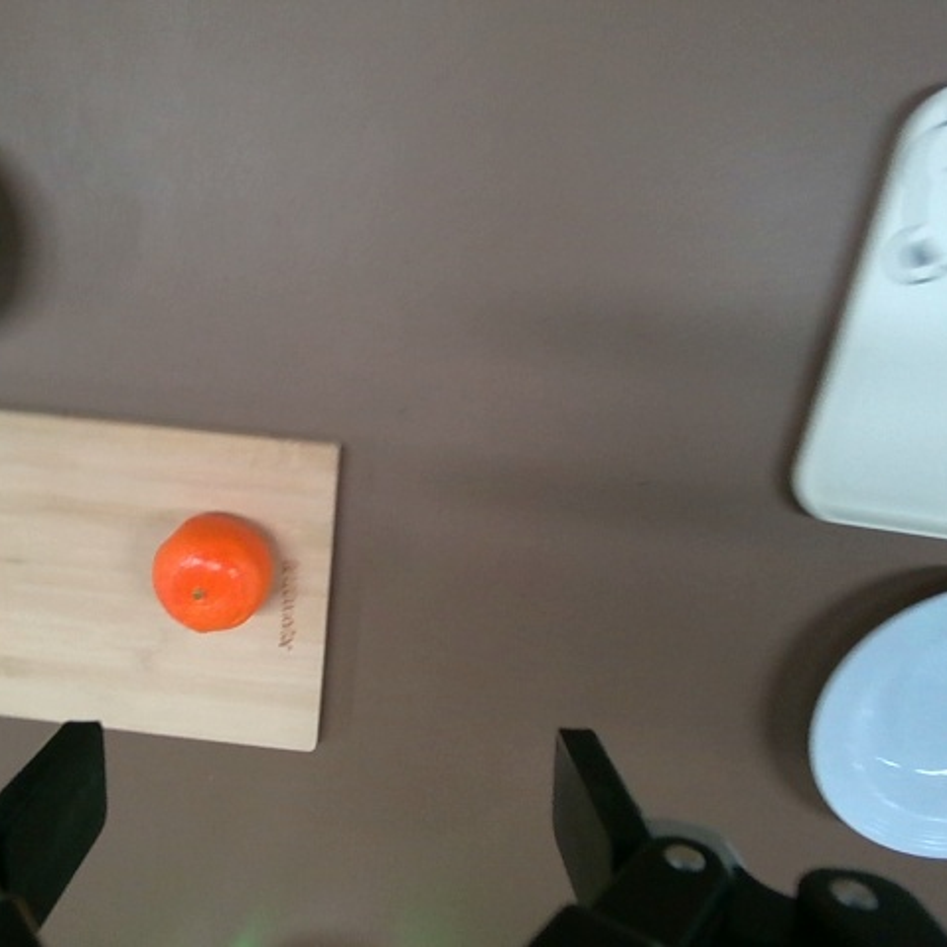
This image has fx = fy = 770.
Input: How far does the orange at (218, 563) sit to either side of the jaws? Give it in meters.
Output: Left: 0.089 meters.
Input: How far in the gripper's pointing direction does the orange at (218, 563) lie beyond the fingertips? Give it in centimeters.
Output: 30.7 centimeters.
